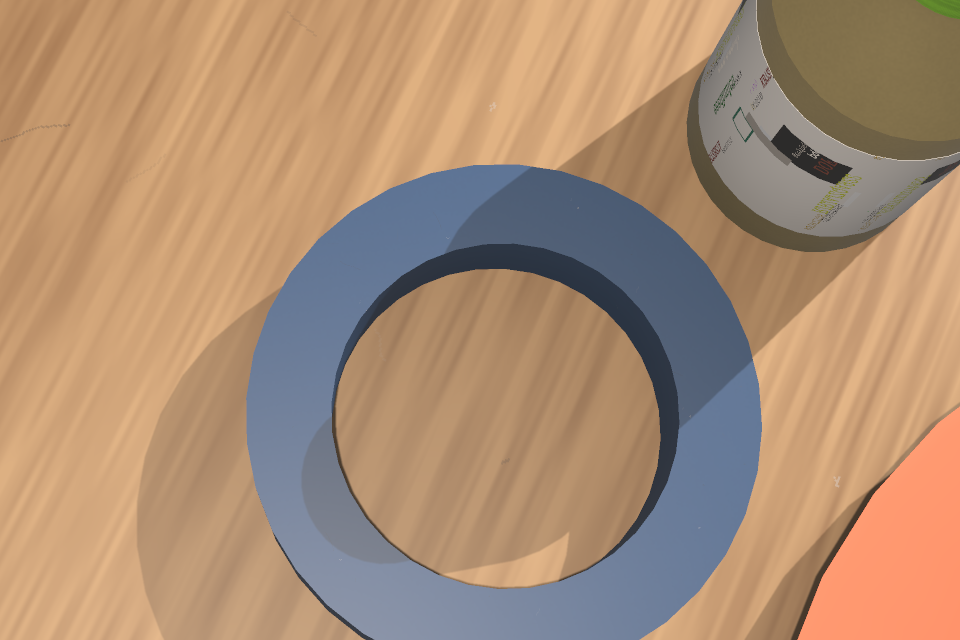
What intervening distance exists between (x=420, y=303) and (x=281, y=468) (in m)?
0.057

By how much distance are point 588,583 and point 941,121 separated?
4.81 inches

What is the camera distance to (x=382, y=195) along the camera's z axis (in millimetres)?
406

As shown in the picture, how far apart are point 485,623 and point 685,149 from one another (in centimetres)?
12.6

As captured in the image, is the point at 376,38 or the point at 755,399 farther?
the point at 376,38

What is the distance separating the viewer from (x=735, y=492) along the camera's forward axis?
15.67 inches

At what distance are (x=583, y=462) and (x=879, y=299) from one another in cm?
8.2

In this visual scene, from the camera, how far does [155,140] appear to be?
1.408ft

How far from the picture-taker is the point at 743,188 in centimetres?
41.4

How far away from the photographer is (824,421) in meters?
0.427

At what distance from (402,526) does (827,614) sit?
0.096m

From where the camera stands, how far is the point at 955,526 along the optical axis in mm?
409

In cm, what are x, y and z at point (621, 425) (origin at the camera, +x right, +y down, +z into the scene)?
(3.3, 2.4, 42.4)

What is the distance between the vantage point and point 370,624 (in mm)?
386

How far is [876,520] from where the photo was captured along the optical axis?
403 millimetres

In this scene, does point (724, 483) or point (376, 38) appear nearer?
point (724, 483)

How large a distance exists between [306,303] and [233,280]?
0.103 ft

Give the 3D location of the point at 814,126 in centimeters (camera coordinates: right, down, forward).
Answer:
(6.6, -3.8, 36.2)

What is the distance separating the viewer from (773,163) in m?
0.391

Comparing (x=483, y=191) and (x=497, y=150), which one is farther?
(x=497, y=150)

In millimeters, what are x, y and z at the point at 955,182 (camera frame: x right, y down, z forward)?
(115, -33, 442)
